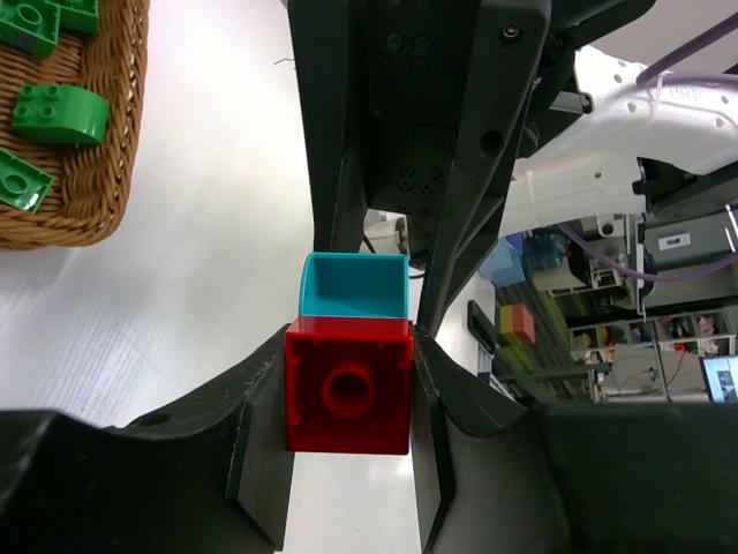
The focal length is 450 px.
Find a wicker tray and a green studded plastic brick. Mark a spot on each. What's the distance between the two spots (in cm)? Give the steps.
Wicker tray: pixel (81, 212), depth: about 29.1 cm
Green studded plastic brick: pixel (52, 114), depth: about 28.4 cm
Gap in the image plane: about 6.3 cm
Depth gap = 29.1 - 28.4 = 0.7 cm
Straight-line distance = sqrt(gap in the image plane^2 + depth gap^2) = sqrt(6.3^2 + 0.7^2) = 6.3 cm
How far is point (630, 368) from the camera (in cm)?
306.8
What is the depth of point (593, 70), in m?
0.30
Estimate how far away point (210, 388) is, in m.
0.09
